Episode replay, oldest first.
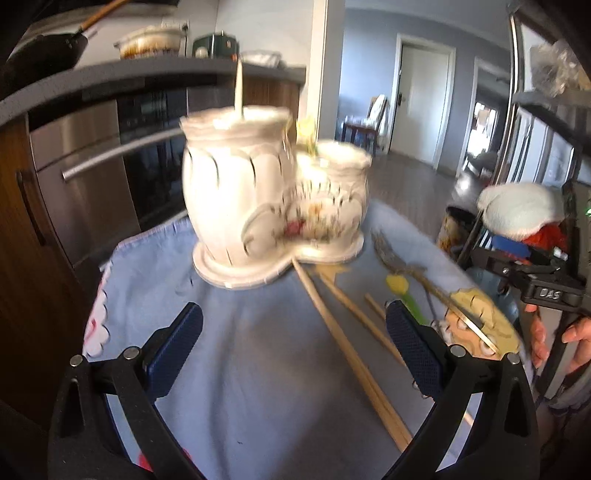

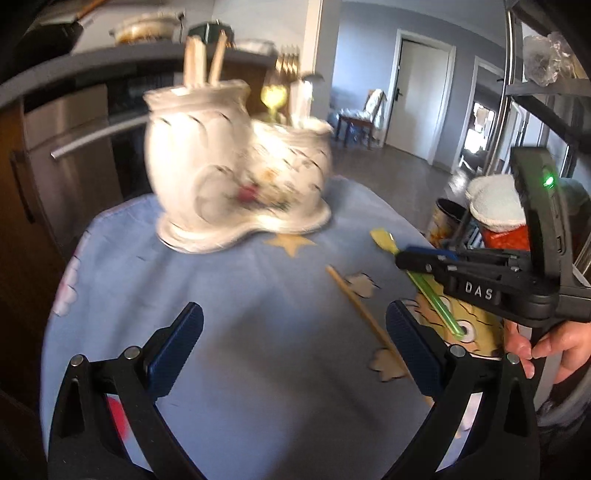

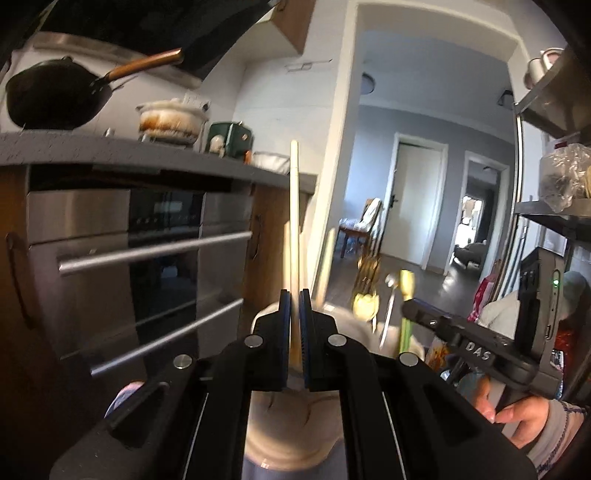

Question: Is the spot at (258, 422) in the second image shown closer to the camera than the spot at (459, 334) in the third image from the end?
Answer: Yes.

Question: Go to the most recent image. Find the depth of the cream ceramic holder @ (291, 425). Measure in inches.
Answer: Around 4.2 inches.

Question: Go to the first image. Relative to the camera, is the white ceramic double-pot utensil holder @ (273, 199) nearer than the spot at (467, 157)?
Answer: Yes.

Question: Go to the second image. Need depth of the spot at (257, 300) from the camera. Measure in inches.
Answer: Around 6.9 inches.

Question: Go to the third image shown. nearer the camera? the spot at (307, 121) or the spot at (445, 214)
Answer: The spot at (307, 121).

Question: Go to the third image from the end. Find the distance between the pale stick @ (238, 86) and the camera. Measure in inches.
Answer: Around 6.6 inches.

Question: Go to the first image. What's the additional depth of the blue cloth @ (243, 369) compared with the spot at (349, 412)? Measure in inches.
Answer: Around 1.0 inches.

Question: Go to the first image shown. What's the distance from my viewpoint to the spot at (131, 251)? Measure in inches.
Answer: Around 8.8 inches.

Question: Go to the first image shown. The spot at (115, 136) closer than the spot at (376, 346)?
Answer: No.

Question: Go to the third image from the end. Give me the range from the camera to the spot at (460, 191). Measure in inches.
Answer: Around 89.3 inches.

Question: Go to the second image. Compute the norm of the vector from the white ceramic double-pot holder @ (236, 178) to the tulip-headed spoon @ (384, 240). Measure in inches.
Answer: Around 5.8 inches.

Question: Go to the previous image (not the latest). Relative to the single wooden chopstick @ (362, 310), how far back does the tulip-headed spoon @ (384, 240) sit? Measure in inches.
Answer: Around 1.4 inches.

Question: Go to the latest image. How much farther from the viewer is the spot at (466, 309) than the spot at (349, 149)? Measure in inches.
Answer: Around 27.9 inches.

